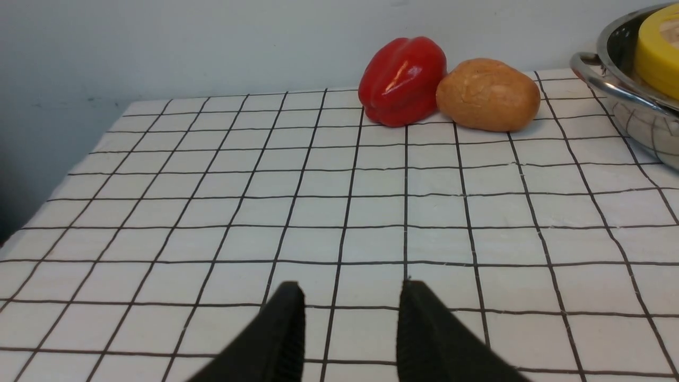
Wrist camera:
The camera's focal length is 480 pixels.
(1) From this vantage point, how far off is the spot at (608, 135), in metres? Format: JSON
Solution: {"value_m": 0.427}
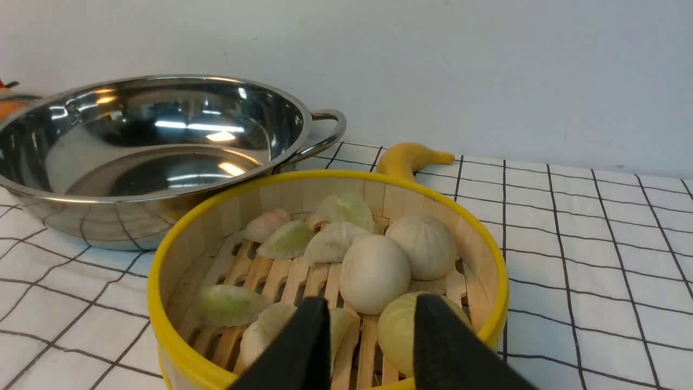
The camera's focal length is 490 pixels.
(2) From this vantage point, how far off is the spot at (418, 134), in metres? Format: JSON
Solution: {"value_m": 0.585}
